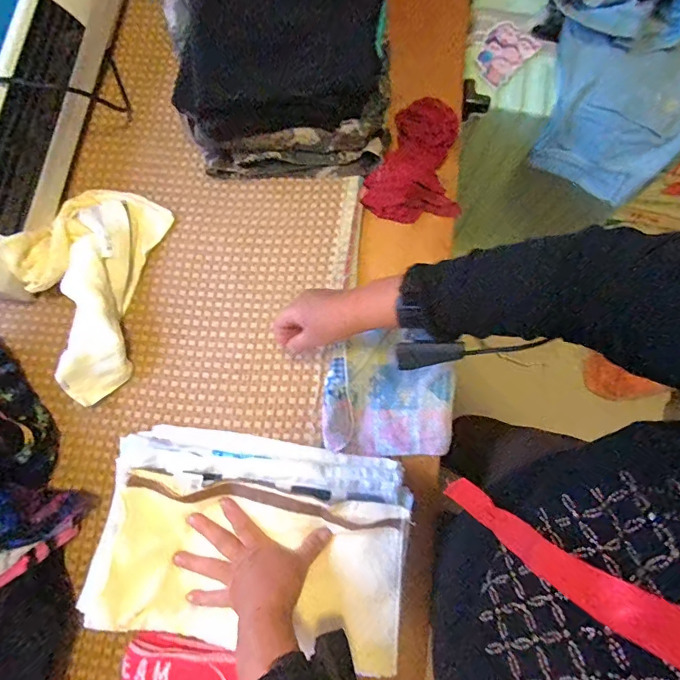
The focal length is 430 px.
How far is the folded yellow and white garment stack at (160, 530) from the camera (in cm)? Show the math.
Edges: (105, 523), (403, 572)
True size ≈ 34.9 cm
Size in pixels = sqrt((403 - 105)^2 + (572 - 523)^2) = 302 px
Depth = focal length * true size / size in pixels = 430 * 34.9 / 302 = 49.7 cm
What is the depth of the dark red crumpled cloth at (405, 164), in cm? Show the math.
Edges: (413, 101), (412, 223)
True size ≈ 17.9 cm
Size in pixels = sqrt((413 - 412)^2 + (223 - 101)^2) = 122 px
Depth = focal length * true size / size in pixels = 430 * 17.9 / 122 = 63.1 cm
